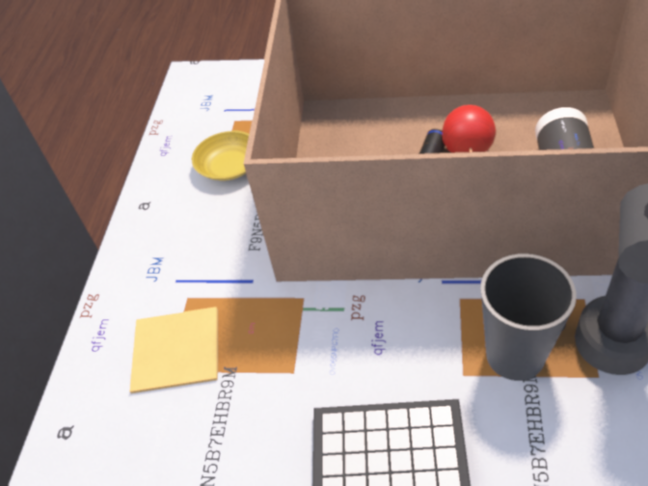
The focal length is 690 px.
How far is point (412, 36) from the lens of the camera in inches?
32.44

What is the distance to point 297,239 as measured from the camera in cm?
67.1

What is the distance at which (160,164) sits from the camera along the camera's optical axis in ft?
2.838

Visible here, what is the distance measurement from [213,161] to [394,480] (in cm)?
45.7

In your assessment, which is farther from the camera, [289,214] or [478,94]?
[478,94]

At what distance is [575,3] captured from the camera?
774 millimetres

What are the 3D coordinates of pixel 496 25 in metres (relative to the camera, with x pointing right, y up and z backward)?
(0.204, 0.257, -0.804)

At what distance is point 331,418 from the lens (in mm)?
601

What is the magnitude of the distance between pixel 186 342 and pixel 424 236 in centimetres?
25.5

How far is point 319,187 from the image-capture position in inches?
24.14

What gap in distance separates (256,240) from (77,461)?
28.2 cm

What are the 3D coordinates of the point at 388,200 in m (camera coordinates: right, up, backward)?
(0.058, 0.039, -0.620)

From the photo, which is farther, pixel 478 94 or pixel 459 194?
pixel 478 94

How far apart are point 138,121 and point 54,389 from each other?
53.39 inches

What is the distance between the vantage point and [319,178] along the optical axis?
60.5cm

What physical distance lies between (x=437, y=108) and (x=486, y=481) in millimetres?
481

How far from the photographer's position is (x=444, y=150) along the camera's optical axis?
82.1 centimetres

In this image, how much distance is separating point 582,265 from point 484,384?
16.3cm

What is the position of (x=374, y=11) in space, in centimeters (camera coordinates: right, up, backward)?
(5.9, 27.1, -80.2)

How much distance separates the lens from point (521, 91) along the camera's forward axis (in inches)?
34.39
